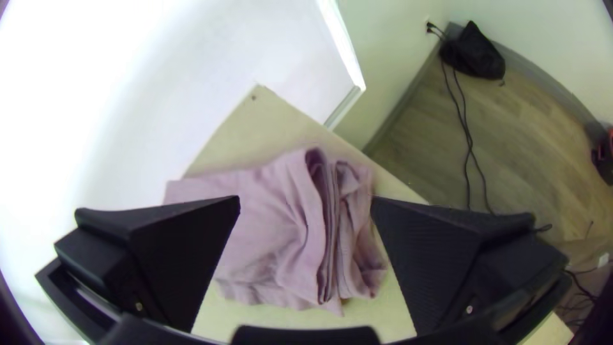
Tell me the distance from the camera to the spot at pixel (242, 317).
Maybe 19.3 centimeters.
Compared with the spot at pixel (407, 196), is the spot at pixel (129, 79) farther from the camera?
yes
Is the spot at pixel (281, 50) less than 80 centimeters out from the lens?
yes
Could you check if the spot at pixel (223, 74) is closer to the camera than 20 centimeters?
no
